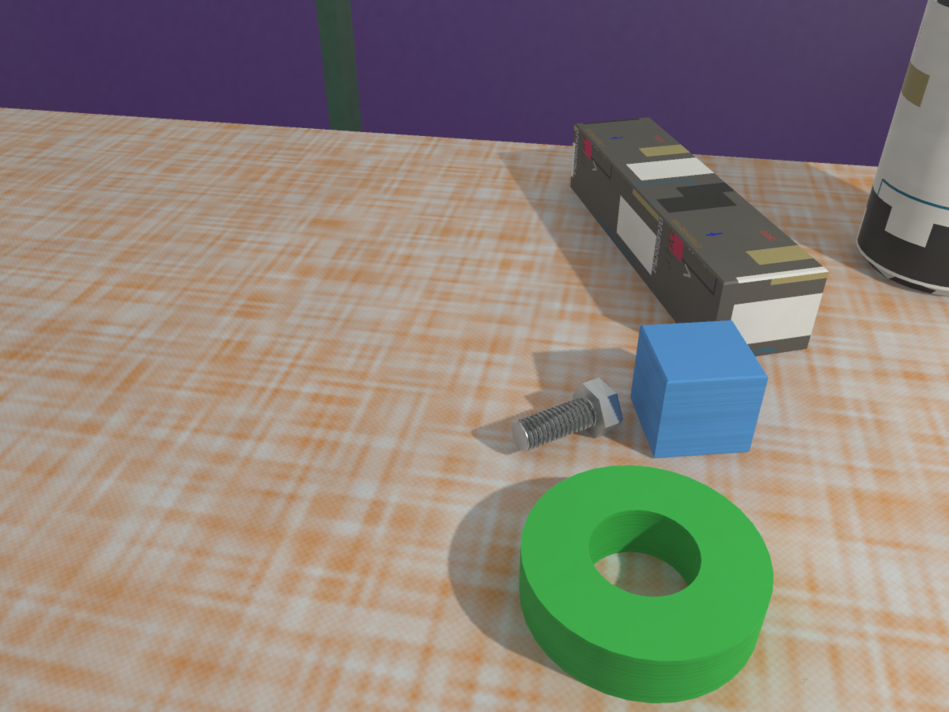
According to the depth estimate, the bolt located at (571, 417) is 11.4 in from the camera.
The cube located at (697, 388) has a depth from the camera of 10.7 in.
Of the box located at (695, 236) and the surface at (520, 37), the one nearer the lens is the box located at (695, 236).
